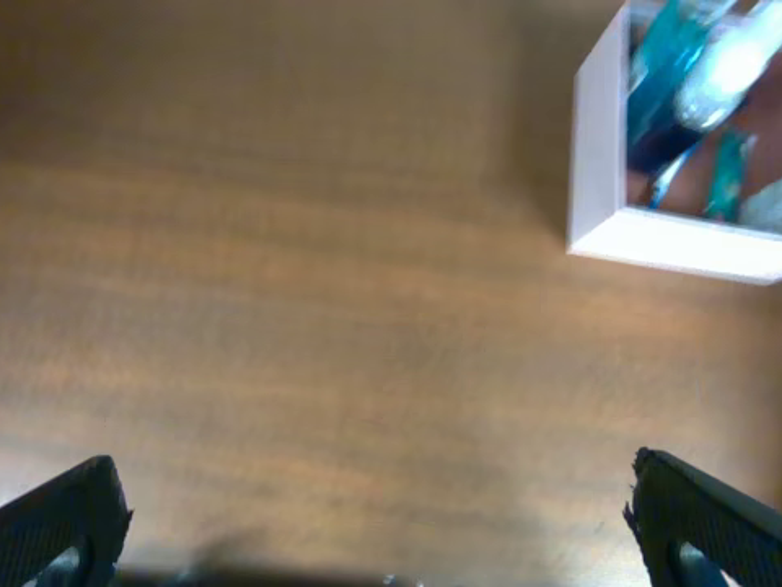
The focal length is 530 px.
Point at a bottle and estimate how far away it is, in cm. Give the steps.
Position in the image: (729, 67)
Endpoints: (695, 64), (740, 102)
Size in the image = √((740 − 695)² + (102 − 64)²) = 59 px
Real size ≈ 4.4 cm
Distance from the camera = focal length × real size / size in the image = 530 × 4.4 / 59 = 39.5 cm
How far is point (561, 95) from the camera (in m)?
0.512
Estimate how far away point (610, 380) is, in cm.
44.8
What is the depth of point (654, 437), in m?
0.439
